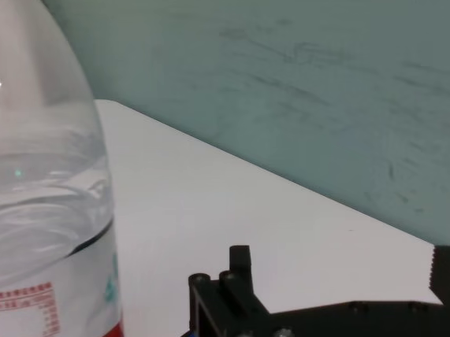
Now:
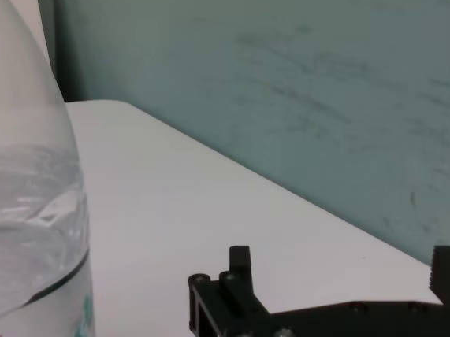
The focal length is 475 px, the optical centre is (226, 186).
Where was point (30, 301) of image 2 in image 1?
[72, 253]
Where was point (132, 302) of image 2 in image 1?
[138, 281]
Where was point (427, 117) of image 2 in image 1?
[400, 97]
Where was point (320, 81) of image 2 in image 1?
[300, 69]
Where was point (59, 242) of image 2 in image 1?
[91, 204]
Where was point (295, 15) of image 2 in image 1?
[274, 8]
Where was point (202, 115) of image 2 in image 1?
[189, 108]
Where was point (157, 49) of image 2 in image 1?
[141, 47]
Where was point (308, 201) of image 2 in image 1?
[295, 184]
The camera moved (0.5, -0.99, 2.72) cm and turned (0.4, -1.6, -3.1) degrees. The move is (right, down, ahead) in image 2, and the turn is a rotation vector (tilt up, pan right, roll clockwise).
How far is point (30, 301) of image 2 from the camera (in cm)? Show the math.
Same point in image 1: (72, 253)
Lens distortion: small
Without the rotation = (72, 253) rotated by (-0.4, 1.6, 3.1) degrees = (83, 248)
Parallax in x = 83 - 30 = 53 px
Pixels from centre = 83 - 226 = -143 px
Depth = (focal length · move right - pixels from centre · move ahead) / parallax = (475 · 0.5 - (-143) · 2.72) / 53 = (237.5 - (-388.96)) / 53 = 626.46 / 53 = 11.8 cm
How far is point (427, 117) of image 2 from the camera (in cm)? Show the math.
Same point in image 1: (400, 97)
Lens distortion: small
Without the rotation = (400, 97) rotated by (-0.4, 1.6, 3.1) degrees = (420, 109)
Parallax in y = 109 - 117 = -8 px, too small to triangulate
Estimated depth ≈ 35.8 cm
